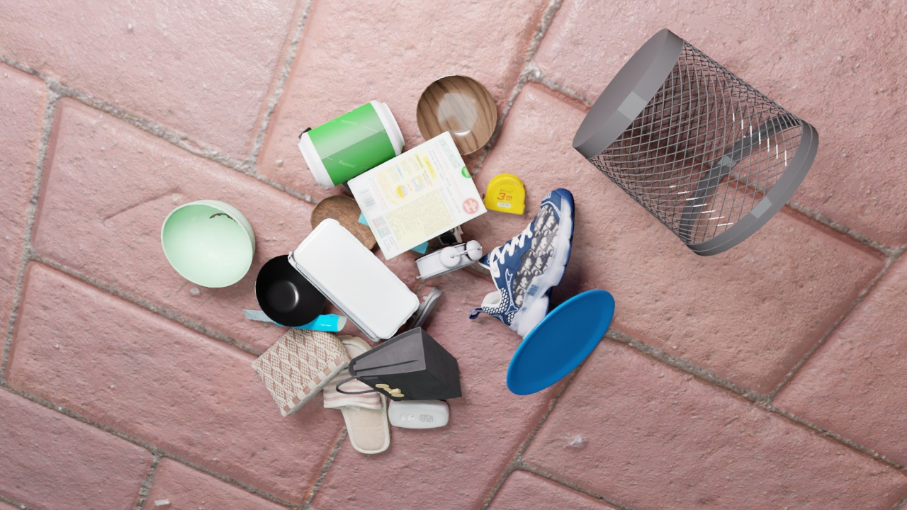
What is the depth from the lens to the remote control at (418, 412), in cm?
121.8
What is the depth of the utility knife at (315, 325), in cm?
113.0
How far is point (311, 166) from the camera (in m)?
1.014
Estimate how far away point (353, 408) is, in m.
1.180
